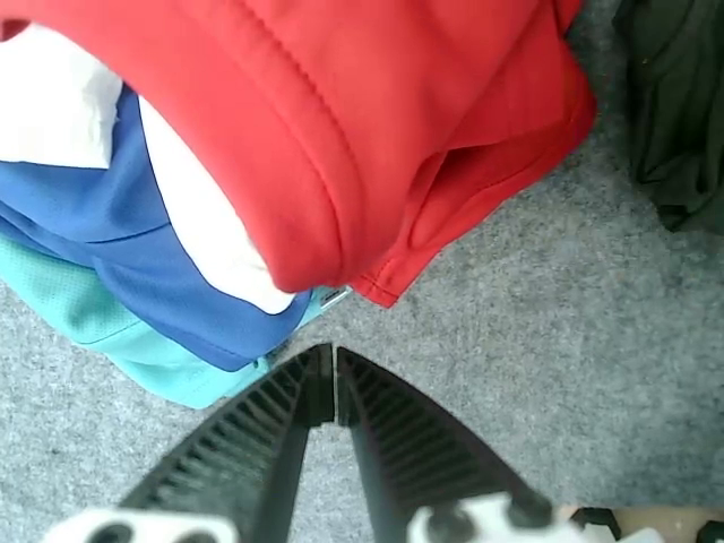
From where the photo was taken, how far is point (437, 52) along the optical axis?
0.345 feet

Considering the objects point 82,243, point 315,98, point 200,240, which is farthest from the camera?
point 82,243

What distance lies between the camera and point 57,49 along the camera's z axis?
0.135 m

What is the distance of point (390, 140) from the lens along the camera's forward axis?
0.340 feet

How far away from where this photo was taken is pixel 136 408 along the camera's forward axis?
0.901 feet

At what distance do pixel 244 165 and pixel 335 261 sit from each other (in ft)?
0.089

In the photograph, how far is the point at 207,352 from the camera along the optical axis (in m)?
0.201

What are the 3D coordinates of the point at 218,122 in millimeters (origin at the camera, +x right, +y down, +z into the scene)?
(-26, -28, 95)

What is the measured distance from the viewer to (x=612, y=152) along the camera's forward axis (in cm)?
20.9

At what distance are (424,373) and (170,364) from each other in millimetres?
117

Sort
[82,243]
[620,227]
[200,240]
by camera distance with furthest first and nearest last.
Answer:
[620,227] > [82,243] > [200,240]

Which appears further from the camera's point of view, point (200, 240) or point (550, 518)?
point (200, 240)

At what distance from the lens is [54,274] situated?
19.6 cm

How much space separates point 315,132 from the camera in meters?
0.097

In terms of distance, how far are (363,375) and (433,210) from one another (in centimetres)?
8.7

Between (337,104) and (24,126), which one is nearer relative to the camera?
(337,104)

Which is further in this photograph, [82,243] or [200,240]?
[82,243]

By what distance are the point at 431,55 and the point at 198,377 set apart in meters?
0.182

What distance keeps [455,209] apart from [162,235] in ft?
0.352

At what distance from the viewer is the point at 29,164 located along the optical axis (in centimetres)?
15.9

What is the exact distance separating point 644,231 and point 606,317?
0.039 m

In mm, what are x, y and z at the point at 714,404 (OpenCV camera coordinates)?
(153, 57, 221)

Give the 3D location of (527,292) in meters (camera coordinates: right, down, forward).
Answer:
(0.074, 0.009, 0.225)
